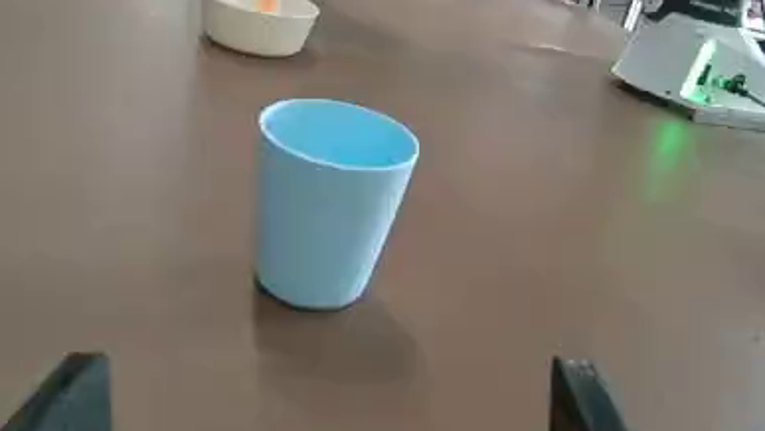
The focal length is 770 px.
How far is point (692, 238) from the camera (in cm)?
57.4
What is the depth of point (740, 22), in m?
0.943
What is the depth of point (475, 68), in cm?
90.0
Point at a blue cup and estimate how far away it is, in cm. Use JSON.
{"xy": [317, 240], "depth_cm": 35.2}
